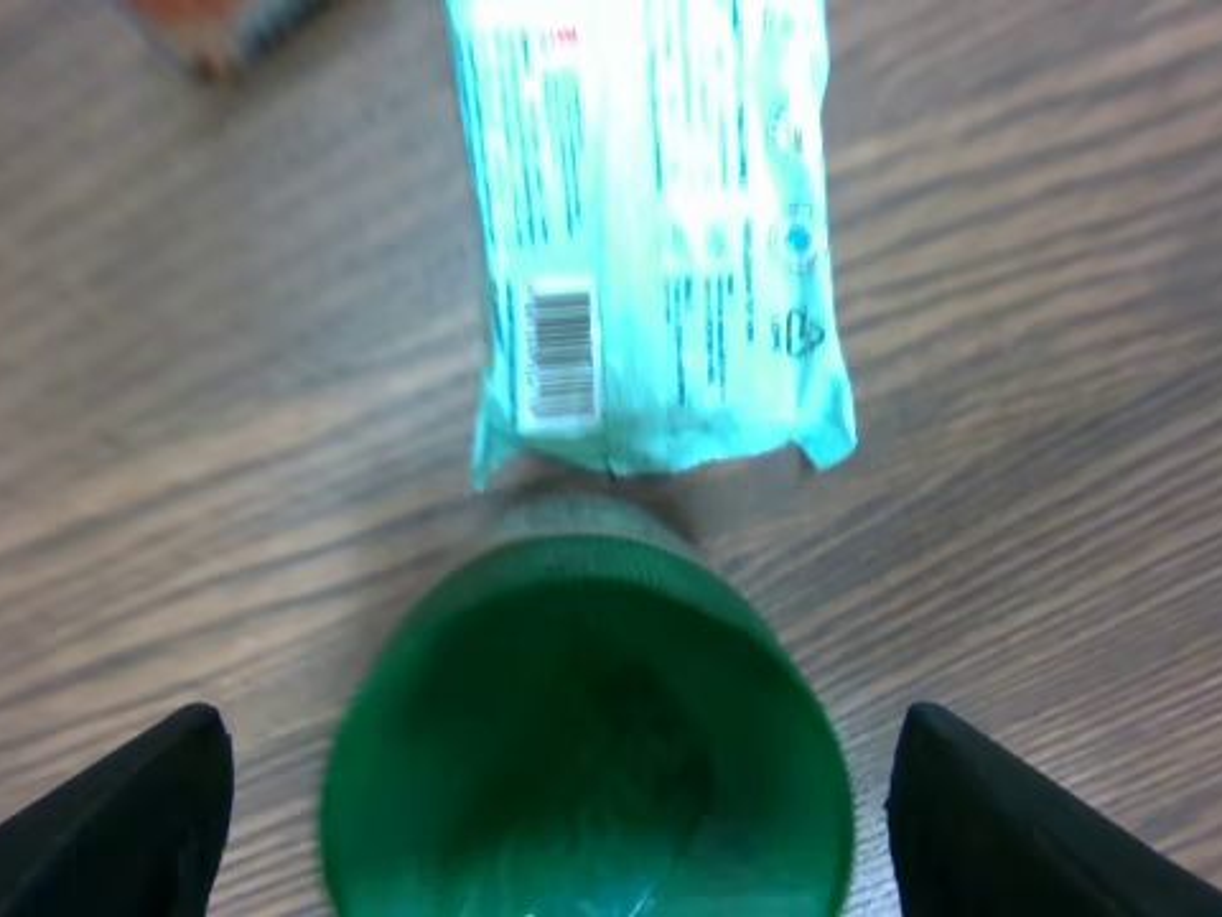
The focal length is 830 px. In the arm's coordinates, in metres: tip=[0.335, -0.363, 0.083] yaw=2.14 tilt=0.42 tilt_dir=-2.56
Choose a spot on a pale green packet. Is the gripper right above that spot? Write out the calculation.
Pale green packet: pixel (642, 100)
Going straight down, the gripper lands at: (539, 737)
Offset right in the picture ≈ 0.017 m
Offset up in the picture ≈ 0.097 m
Picture right, in the arm's axes = (cos(yaw), sin(yaw)) = (cos(2.14), sin(2.14)) = (-0.539, 0.842)
Picture up, in the arm's axes = (-sin(yaw), cos(yaw)) = (-0.842, -0.539)
Move = offset right · picture right + offset up · picture up = 0.017 · (-0.539, 0.842) + 0.097 · (-0.842, -0.539) = (-0.091, -0.038) m
Target = tip + move = (0.335, -0.363) + (-0.091, -0.038) = (0.244, -0.401) m
Length of the move = √((-0.091)² + (-0.038)²) = 0.099 m
Lined up (within 0.02 m)? 0.099 ≥ 0.02, so no
